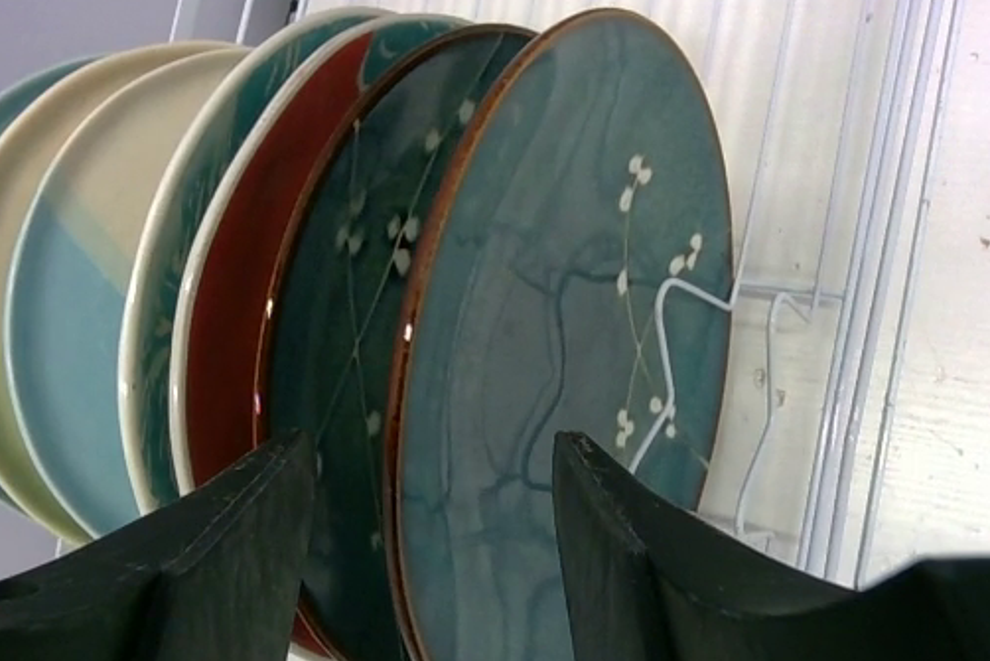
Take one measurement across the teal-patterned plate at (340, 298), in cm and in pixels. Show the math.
Actual size: about 15.8 cm
Opposite edges: (320, 640), (420, 48)
Size in the image = sqrt((420 - 320)^2 + (640 - 48)^2) = 600 px
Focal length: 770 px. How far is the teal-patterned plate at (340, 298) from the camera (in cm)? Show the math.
Distance from the camera = focal length * actual size / size in the image = 770 * 15.8 / 600 = 20.3 cm
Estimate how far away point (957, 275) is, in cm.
30.0
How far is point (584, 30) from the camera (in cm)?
19.9
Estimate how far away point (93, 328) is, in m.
0.250
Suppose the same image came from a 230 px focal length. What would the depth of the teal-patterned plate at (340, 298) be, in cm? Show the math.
Distance from the camera = focal length * actual size / size in the image = 230 * 15.8 / 600 = 6.1 cm
